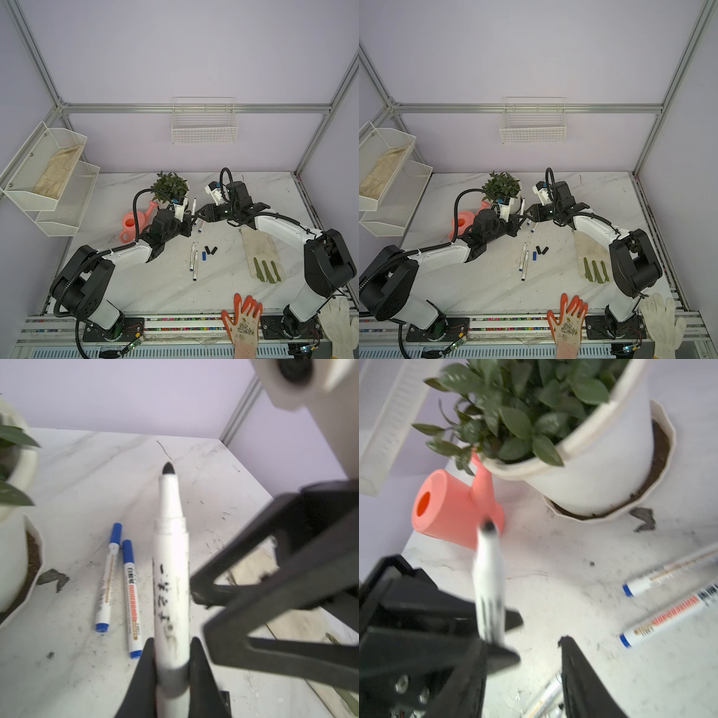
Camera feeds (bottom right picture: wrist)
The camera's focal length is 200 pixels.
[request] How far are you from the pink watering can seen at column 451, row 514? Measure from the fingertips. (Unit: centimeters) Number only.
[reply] 22.5
